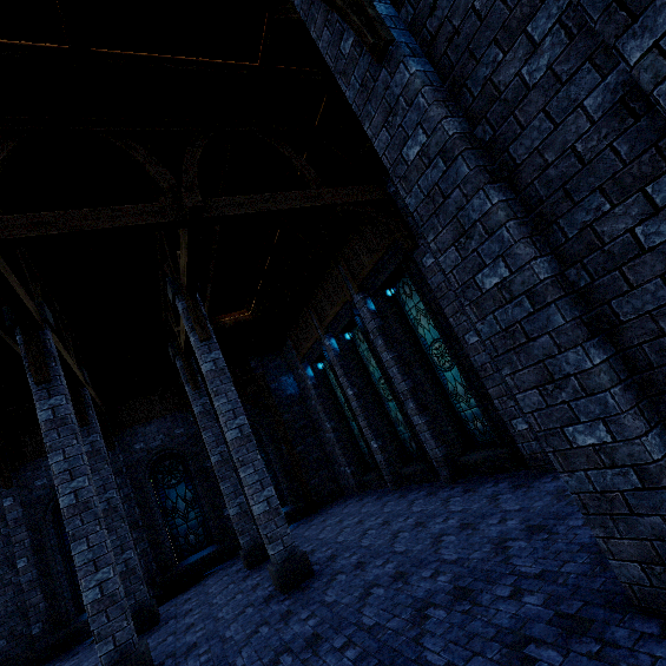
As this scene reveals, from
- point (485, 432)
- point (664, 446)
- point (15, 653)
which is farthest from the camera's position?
point (15, 653)

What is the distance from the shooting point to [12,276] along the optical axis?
652 cm

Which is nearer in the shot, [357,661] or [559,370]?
[559,370]

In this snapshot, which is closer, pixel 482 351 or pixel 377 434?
pixel 482 351

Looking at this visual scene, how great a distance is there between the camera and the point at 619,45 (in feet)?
7.16

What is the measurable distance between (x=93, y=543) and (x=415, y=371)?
305 inches

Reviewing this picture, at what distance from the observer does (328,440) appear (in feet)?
52.3

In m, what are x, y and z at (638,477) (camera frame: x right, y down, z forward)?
(2.23, 1.06, 2.64)

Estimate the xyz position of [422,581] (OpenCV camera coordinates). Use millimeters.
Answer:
(1251, 3450, 5074)

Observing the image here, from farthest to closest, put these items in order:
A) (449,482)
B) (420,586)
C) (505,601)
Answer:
(449,482)
(420,586)
(505,601)

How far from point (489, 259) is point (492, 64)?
1.58 meters

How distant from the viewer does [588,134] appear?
2.66m

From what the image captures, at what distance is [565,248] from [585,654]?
312 cm

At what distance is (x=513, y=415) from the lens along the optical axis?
736 cm

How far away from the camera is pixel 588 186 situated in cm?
273

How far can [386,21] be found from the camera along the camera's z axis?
144 inches

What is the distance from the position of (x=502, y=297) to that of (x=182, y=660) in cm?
781

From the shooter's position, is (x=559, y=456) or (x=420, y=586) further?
(x=420, y=586)

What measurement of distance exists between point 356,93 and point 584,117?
7.87ft

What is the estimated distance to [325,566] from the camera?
25.3ft

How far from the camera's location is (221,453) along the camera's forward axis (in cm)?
1163

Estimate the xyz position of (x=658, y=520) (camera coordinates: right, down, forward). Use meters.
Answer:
(2.34, 1.35, 2.59)

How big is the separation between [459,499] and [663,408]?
20.1ft
